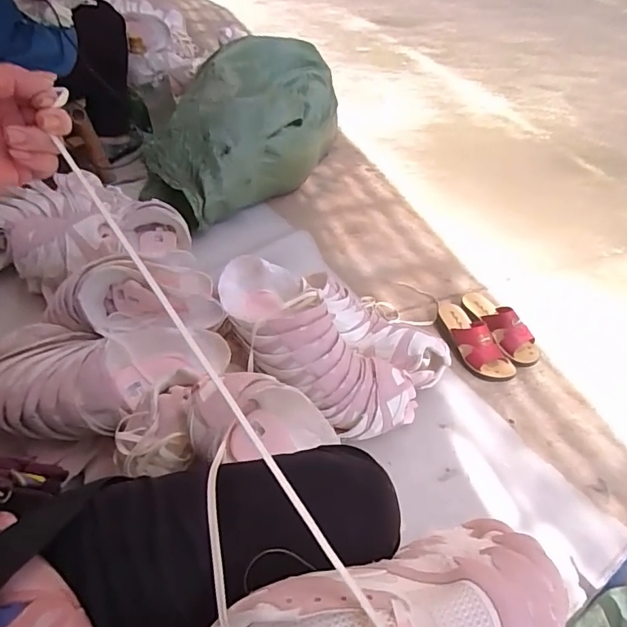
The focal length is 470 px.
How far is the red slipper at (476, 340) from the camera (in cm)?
103.5
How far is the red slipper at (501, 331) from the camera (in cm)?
108.7
